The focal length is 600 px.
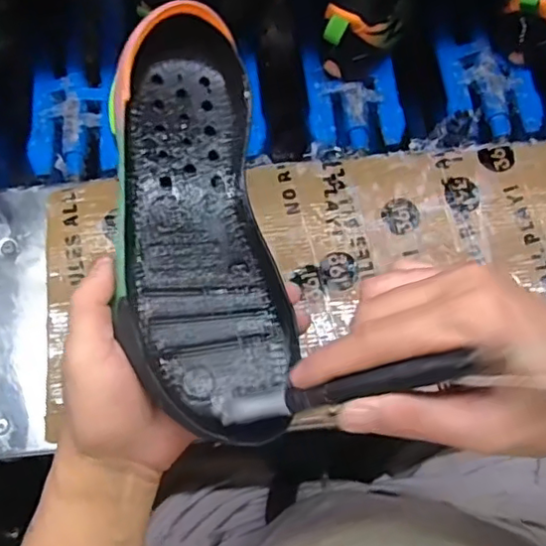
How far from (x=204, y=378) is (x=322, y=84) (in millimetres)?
391

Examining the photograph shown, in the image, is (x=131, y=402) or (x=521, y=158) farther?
(x=521, y=158)

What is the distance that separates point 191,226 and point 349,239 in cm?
20.8

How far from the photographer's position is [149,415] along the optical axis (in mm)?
337

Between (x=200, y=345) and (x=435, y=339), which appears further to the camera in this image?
(x=200, y=345)

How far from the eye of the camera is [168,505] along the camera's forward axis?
609 mm

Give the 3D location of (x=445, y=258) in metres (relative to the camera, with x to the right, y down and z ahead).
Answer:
(0.150, -0.013, 0.523)

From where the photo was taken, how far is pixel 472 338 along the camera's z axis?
0.769 feet

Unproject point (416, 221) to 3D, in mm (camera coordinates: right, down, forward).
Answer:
(127, -45, 532)

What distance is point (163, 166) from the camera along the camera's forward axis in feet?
1.168

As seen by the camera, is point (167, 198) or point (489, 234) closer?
point (167, 198)

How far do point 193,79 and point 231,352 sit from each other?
0.170 m

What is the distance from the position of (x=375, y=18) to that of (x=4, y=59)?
1.208 feet

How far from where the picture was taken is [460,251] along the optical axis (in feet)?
1.715

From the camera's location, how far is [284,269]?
526 mm

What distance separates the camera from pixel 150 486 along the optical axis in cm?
35.1

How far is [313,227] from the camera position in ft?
1.745

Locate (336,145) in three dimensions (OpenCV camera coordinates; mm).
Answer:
(63, -126, 600)

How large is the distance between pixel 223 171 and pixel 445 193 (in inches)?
10.09

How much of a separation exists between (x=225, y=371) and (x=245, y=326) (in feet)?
0.096

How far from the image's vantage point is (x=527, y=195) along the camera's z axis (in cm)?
53.7

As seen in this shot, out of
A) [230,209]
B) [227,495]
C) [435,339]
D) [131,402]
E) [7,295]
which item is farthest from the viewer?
[227,495]

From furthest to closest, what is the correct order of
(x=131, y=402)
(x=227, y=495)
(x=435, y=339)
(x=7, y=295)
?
(x=227, y=495), (x=7, y=295), (x=131, y=402), (x=435, y=339)
